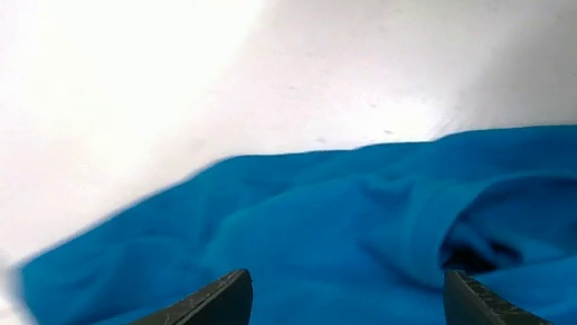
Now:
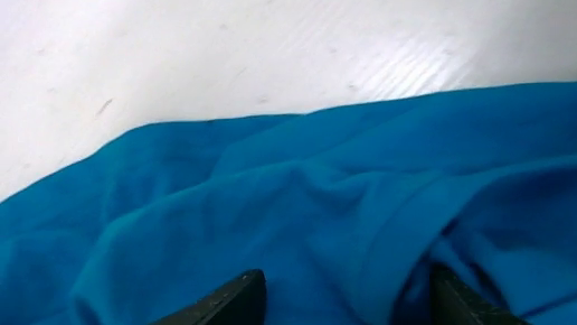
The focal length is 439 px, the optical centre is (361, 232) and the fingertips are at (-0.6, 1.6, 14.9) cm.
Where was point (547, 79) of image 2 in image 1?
[528, 124]
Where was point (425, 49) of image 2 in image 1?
[441, 106]
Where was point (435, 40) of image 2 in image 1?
[448, 100]
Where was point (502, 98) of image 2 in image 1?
[498, 135]
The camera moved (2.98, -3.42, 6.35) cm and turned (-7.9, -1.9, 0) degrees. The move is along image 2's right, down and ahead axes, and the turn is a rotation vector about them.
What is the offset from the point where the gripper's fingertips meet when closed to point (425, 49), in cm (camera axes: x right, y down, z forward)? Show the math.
In image 1: (441, 106)
Lens distortion: small
Corrected for the turn = (441, 106) rotated by (7.9, 1.9, 0) degrees = (461, 36)
Disparity in x = 461 − 425 = 36 px
Pixels from centre = 461 − 361 = 100 px
Depth = (focal length × move right − pixels from centre × move ahead) ÷ disparity = (439 × 2.98 − 100 × 6.35) ÷ 36 = (1308.22 − 635) ÷ 36 = 673.22 ÷ 36 = 18.7 cm
Right of the camera = (x − centre x) × depth ÷ focal length = (425 − 361) × 18.7 ÷ 439 = 2.7 cm
Down from the camera = (y − centre y) × depth ÷ focal length = (49 − 232) × 18.7 ÷ 439 = -7.8 cm
Offset = (right, down, depth) − fingertips = (2.7, -7.8, 18.7) − (-0.6, 1.6, 14.9) = (3.3, -9.4, 3.8) cm
Between the fingers? no
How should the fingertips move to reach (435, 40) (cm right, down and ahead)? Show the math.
In image 1: (448, 100)
Lens distortion: small
Corrected for the turn = (448, 100) rotated by (7.9, 1.9, 0) degrees = (468, 29)
Disparity in x = 468 − 435 = 33 px
Pixels from centre = 468 − 361 = 107 px
Depth = (focal length × move right − pixels from centre × move ahead) ÷ disparity = (439 × 2.98 − 107 × 6.35) ÷ 33 = (1308.22 − 679.45) ÷ 33 = 628.77 ÷ 33 = 19.1 cm
Right of the camera = (x − centre x) × depth ÷ focal length = (435 − 361) × 19.1 ÷ 439 = 3.2 cm
Down from the camera = (y − centre y) × depth ÷ focal length = (40 − 232) × 19.1 ÷ 439 = -8.4 cm
Offset = (right, down, depth) − fingertips = (3.2, -8.4, 19.1) − (-0.6, 1.6, 14.9) = (3.8, -10.0, 4.2) cm
Between the fingers? no
